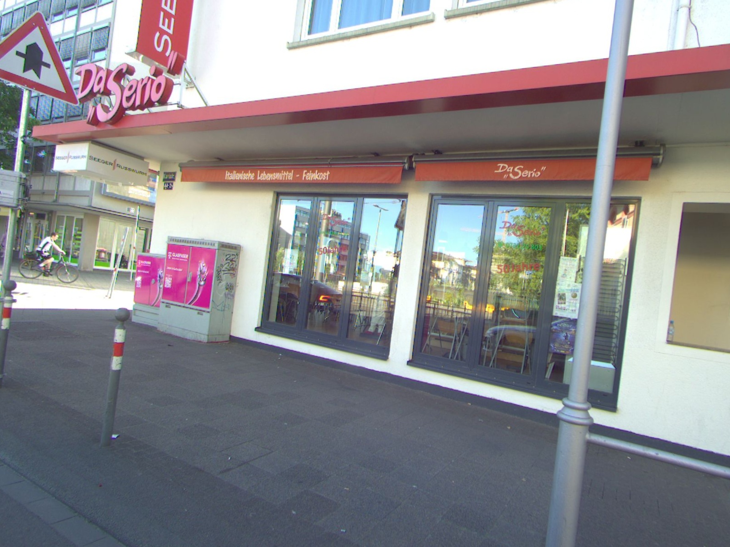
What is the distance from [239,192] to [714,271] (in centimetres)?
779

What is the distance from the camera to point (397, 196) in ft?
22.2

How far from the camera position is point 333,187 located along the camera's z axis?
7.32 m

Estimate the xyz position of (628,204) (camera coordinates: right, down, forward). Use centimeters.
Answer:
(308, -77, 515)

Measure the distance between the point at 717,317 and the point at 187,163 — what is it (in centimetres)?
916

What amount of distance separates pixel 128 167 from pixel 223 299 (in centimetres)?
364

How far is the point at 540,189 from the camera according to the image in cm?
563

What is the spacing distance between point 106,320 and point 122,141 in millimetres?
3454

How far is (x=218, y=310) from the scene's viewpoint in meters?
8.02

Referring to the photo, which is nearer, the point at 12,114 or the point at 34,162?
the point at 12,114

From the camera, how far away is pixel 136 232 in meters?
31.2

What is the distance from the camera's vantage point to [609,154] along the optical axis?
6.46 feet

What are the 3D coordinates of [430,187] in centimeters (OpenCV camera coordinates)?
(94, -118, 641)

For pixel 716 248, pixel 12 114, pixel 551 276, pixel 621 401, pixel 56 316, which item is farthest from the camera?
pixel 12 114

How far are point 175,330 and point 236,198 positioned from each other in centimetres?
258

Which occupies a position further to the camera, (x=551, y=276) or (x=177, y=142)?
(x=177, y=142)

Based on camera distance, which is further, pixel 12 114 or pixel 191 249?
pixel 12 114

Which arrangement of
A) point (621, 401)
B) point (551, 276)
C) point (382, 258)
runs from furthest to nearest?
point (382, 258) → point (551, 276) → point (621, 401)

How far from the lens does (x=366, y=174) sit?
657 centimetres

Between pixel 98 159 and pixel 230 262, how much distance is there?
11.2 feet

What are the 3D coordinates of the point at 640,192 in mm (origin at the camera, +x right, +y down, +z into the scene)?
(3153, -897, 5031)

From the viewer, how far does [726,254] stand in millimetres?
6138

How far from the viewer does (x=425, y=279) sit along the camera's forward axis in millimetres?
6399
